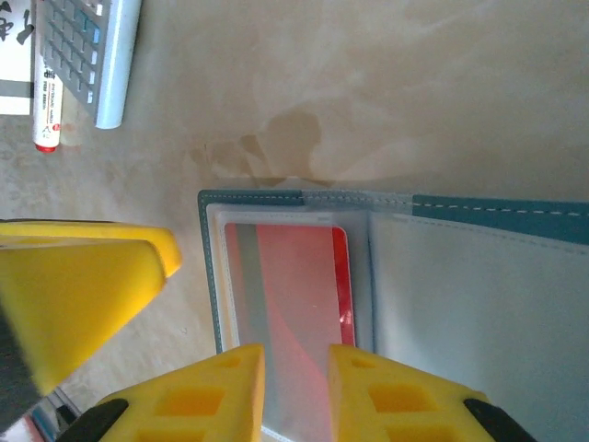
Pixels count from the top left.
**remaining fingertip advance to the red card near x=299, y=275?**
Approximately 3.5 cm.

